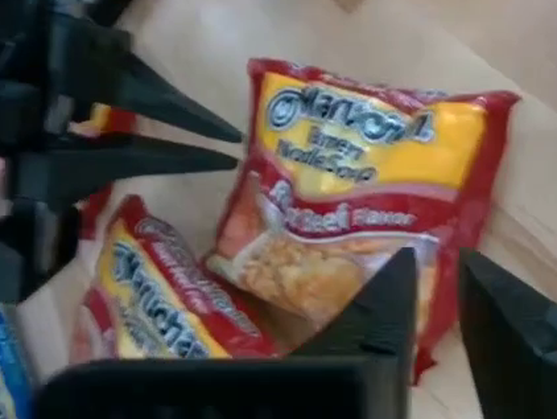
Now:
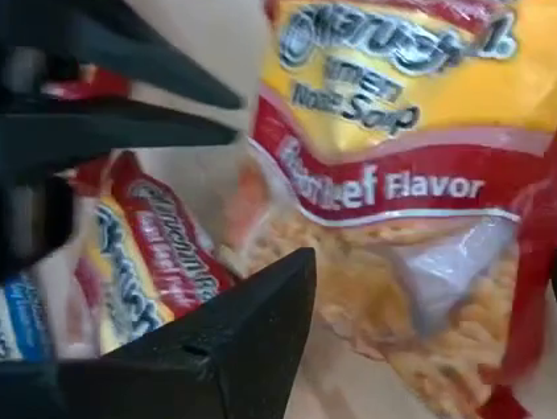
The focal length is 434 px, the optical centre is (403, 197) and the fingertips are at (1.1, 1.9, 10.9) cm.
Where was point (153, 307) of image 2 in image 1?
[180, 315]
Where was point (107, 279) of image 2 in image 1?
[124, 302]
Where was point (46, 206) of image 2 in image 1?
[62, 232]
